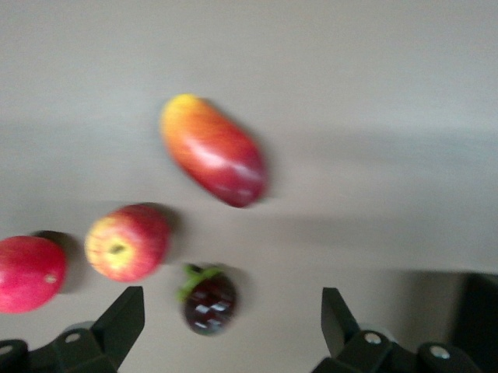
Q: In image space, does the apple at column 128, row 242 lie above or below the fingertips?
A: above
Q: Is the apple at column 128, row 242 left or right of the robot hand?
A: left
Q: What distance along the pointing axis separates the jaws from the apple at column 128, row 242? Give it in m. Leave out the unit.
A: 0.100
